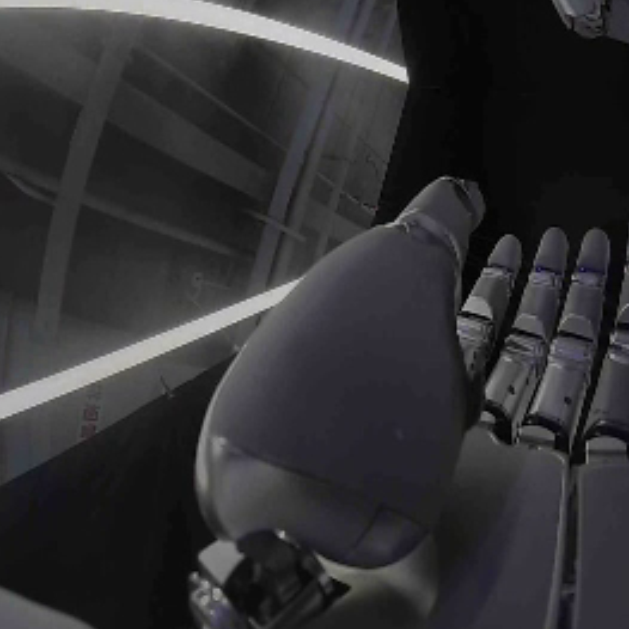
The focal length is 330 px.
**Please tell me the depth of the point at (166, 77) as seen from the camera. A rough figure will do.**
~2.1 m

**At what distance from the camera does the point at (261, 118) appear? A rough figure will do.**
~2.9 m

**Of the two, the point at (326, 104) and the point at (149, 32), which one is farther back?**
the point at (326, 104)

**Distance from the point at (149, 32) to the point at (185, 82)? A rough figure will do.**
~0.4 m

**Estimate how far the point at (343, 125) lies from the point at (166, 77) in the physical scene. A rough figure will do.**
~2.1 m

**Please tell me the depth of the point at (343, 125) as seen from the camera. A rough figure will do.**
~3.5 m

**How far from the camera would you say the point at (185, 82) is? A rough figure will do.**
~2.2 m

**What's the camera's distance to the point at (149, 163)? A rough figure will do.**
~2.2 m

